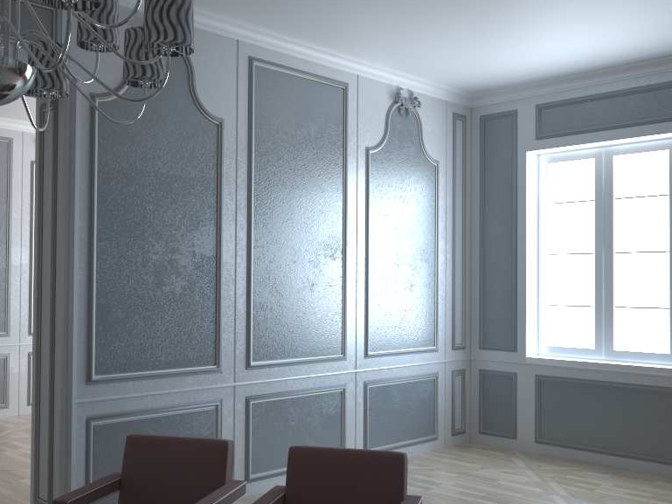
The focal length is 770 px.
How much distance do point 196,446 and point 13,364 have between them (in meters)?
4.83

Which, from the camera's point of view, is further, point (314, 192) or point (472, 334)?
point (472, 334)

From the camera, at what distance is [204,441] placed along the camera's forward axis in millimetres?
3035

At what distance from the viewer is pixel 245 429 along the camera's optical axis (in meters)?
4.50

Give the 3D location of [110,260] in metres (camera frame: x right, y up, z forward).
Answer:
(-1.14, -0.04, 3.91)

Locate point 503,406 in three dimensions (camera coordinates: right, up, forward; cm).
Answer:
(128, -118, 591)

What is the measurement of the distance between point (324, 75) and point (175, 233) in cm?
156

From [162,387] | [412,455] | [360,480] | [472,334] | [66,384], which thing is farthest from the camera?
[472,334]

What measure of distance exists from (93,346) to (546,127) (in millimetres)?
3638

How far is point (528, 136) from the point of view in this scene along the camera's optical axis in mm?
5848

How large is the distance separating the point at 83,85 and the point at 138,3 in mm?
2319

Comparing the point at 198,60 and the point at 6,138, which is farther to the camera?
the point at 6,138

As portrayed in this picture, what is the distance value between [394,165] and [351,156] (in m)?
0.44

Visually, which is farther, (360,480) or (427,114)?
(427,114)

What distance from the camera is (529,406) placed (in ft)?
18.9

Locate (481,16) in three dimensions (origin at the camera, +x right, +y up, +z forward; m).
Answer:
(0.81, 1.32, 4.35)

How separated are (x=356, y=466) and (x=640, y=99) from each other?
3622 millimetres

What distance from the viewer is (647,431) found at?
16.8ft

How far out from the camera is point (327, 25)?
14.9ft

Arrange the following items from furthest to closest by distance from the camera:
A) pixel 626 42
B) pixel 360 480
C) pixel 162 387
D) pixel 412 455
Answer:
pixel 412 455, pixel 626 42, pixel 162 387, pixel 360 480

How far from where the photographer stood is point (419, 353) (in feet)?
18.6

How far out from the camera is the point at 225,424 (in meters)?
4.39

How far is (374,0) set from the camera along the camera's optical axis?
4.13 meters
